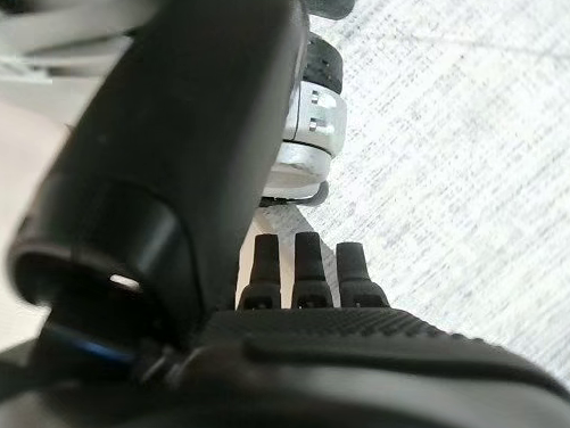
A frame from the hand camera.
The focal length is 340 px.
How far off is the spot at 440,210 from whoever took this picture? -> 53.1 cm
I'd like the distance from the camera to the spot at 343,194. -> 54.2 cm
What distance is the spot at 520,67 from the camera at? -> 51.5 cm
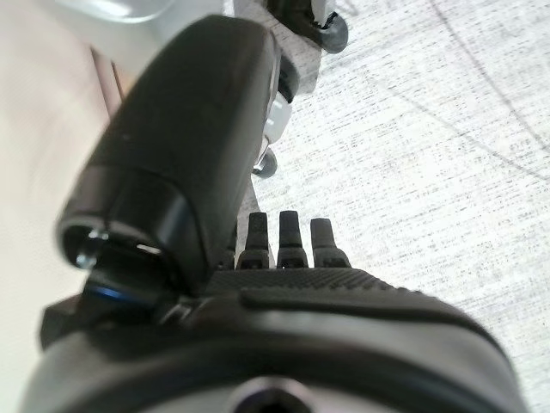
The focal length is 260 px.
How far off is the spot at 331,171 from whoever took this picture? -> 53.6 cm
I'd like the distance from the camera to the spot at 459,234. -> 51.0 cm
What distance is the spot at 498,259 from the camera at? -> 50.4 cm
